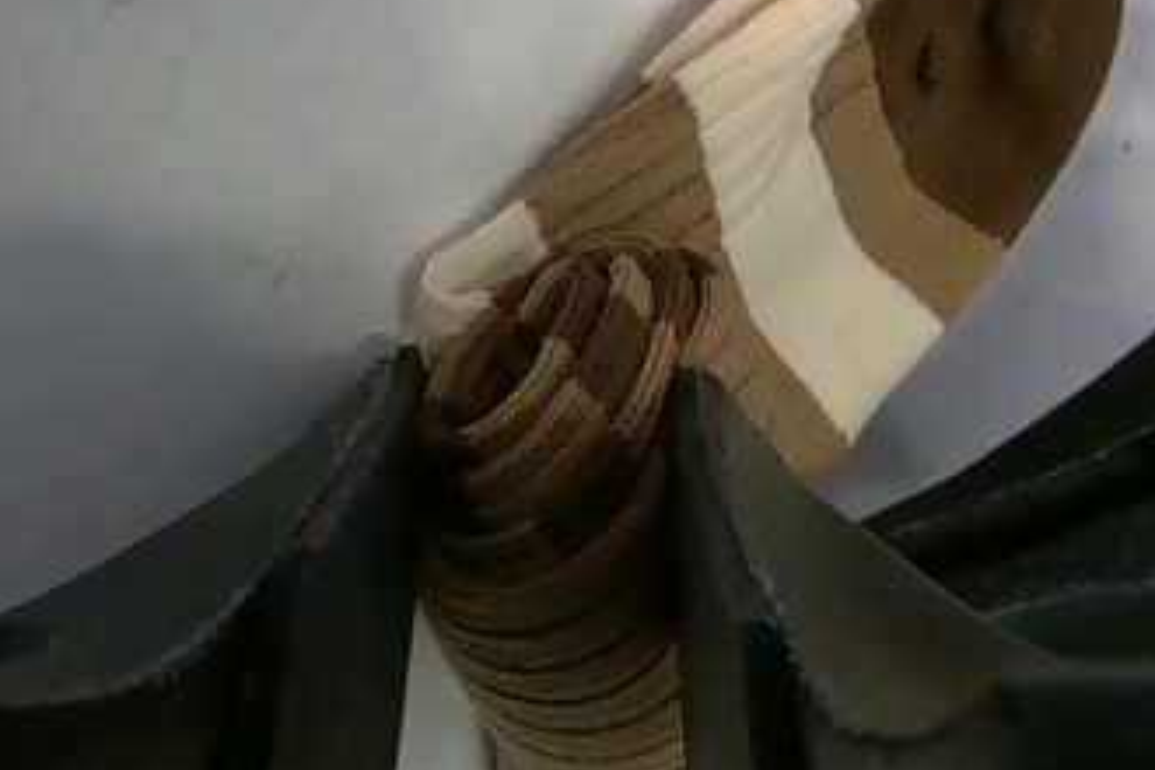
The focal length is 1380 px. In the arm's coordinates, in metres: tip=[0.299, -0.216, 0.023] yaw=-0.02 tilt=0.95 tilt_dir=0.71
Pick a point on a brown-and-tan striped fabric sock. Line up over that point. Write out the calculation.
Brown-and-tan striped fabric sock: pixel (813, 173)
Going straight down, the gripper lands at: (463, 358)
Gap right in the picture ≈ 0.051 m
Gap up in the picture ≈ 0.015 m
Picture right, in the arm's axes = (cos(yaw), sin(yaw)) = (cos(-0.02), sin(-0.02)) = (1.000, -0.020)
Picture up, in the arm's axes = (-sin(yaw), cos(yaw)) = (0.020, 1.000)
Move = gap right * picture right + gap up * picture up = 0.051 * (1.000, -0.020) + 0.015 * (0.020, 1.000) = (0.051, 0.014) m
New position = tip + move = (0.299, -0.216) + (0.051, 0.014) = (0.350, -0.202) m
Length of the move = sqrt(0.051^2 + 0.014^2) = 0.053 m
Lined up already (within 0.02 m)? 0.053 >= 0.02, so no
